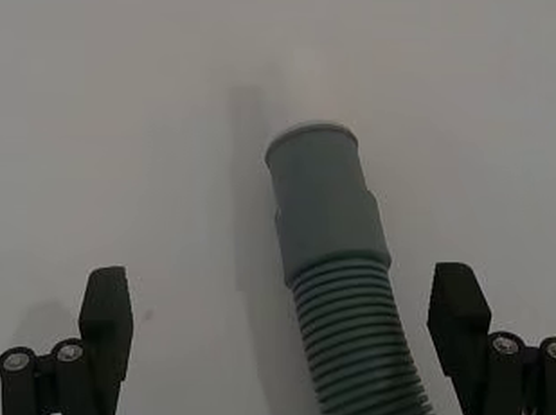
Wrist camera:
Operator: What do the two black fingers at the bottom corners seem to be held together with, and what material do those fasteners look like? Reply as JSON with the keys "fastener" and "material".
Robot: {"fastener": "screws or bolts", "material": "metal"}
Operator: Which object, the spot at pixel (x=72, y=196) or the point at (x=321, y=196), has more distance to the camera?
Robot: the spot at pixel (x=72, y=196)
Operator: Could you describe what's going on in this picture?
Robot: A grey-green ribbed hose with a smooth end piece lies against a plain, pale surface. Two black gripper fingers reach in from the lower left and lower right, on either side of the hose. The lighting is dim, and soft shadows fall on the surface.
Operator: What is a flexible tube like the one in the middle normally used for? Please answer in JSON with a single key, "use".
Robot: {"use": "carrying water or air, for example as a drain or vacuum hose"}
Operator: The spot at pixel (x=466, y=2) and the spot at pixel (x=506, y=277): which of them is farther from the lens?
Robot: the spot at pixel (x=466, y=2)
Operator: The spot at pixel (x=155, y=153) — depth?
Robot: 23.9 centimetres
